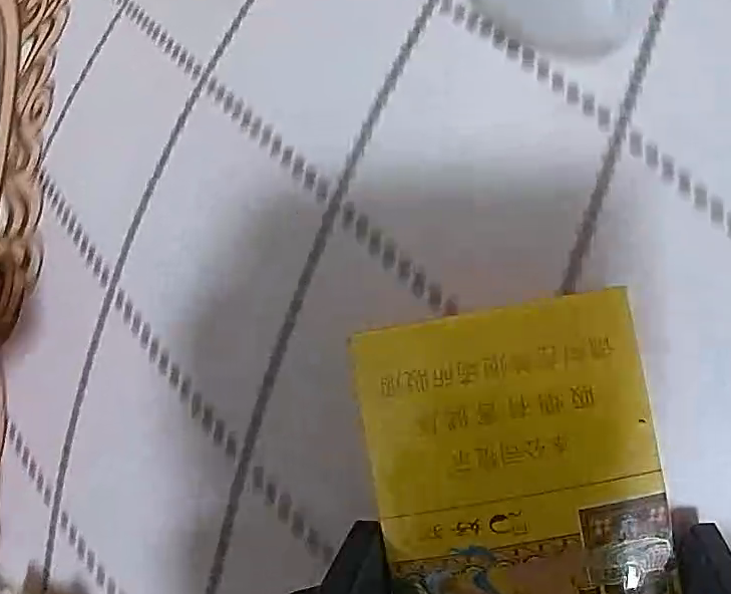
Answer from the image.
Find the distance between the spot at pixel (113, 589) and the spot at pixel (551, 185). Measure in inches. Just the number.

6.9

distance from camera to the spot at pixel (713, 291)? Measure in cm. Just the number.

13.1

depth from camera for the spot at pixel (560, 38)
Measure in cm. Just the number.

15.8

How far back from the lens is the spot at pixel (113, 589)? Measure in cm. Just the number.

16.9

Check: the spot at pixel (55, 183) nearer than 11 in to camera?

Yep.

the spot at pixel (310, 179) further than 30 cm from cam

Nope.

